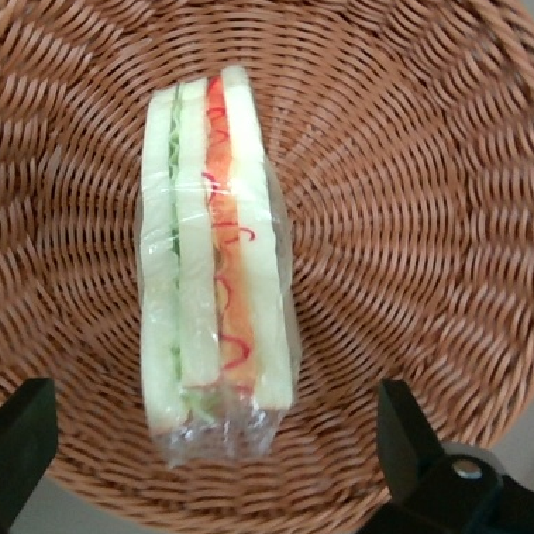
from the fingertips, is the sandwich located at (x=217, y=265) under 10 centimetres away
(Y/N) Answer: Y
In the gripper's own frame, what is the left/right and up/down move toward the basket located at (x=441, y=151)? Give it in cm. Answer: The gripper should go 10.2 centimetres right and 6.5 centimetres up.
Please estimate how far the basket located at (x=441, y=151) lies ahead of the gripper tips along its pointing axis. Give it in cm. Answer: Approximately 12.0 centimetres.
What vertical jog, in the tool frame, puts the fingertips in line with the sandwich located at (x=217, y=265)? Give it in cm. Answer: It's 3.0 centimetres up.
